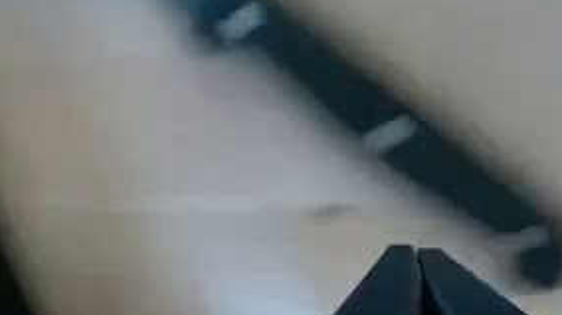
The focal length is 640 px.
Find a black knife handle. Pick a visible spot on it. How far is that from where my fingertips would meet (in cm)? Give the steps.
Where the fingertips would meet: pixel (409, 278), depth ≈ 11.0 cm
Black knife handle: pixel (242, 18), depth ≈ 15.0 cm
Ahead = object depth - fingertip depth = 15.0 - 11.0 = 4.0 cm
Right of the fingertips ≈ -3.5 cm
Down from the fingertips ≈ -5.4 cm
Total distance = sqrt(ahead^2 + right^2 + down^2) = sqrt(4.0^2 + (-3.5)^2 + (-5.4)^2) = 7.6 cm
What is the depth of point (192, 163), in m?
0.177
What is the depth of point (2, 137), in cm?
18.8
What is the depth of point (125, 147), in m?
0.179
